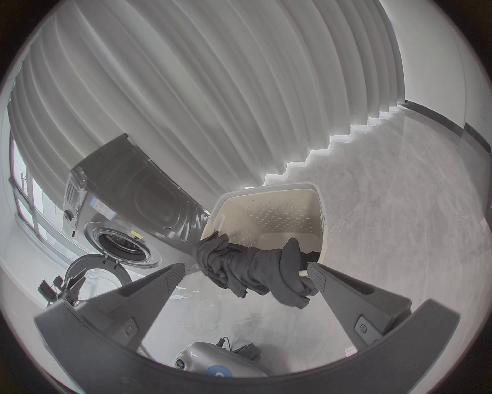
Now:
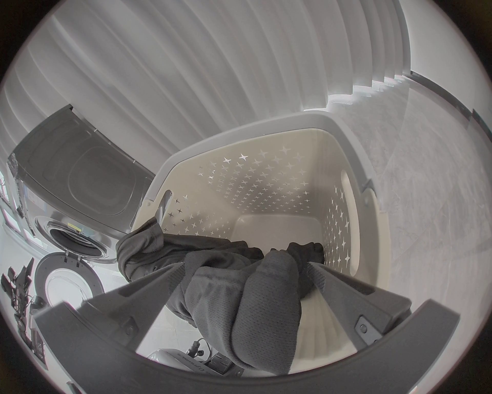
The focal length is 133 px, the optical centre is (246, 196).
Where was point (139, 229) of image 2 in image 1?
[209, 237]
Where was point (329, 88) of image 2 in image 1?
[331, 131]
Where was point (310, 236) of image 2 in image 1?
[312, 247]
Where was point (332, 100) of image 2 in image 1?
[333, 140]
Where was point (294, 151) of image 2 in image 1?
[299, 197]
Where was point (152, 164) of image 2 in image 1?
[192, 191]
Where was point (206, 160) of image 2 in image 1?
[249, 198]
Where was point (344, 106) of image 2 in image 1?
[343, 145]
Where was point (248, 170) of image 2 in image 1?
[273, 205]
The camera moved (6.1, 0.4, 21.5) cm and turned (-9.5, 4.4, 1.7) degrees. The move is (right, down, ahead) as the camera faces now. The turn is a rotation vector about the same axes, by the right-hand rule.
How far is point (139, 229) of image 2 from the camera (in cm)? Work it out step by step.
Same point in image 1: (209, 237)
Lens distortion: too large to triangulate
Depth by eye ~ 21.5 cm
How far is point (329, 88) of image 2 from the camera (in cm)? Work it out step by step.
Same point in image 1: (331, 131)
Lens distortion: too large to triangulate
Depth by eye ~ 58.2 cm
